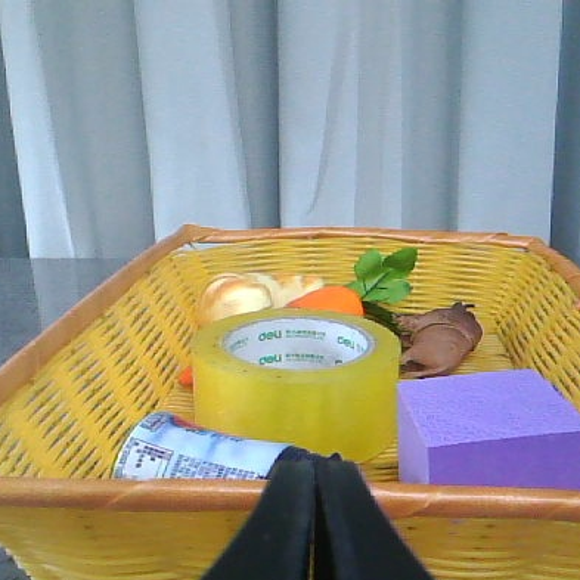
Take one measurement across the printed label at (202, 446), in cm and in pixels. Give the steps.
Real size ≈ 6.3 cm
Edges: (123, 446), (288, 446)
Size in pixels = 288 - 123 = 165 px
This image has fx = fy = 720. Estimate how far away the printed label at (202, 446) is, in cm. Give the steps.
Depth = focal length × real size / size in pixels = 720 × 6.3 / 165 = 27.5 cm
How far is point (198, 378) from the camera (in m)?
0.354
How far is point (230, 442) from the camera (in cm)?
28.1
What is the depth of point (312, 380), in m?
0.327
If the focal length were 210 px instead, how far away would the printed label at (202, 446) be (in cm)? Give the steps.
Depth = focal length × real size / size in pixels = 210 × 6.3 / 165 = 8.0 cm
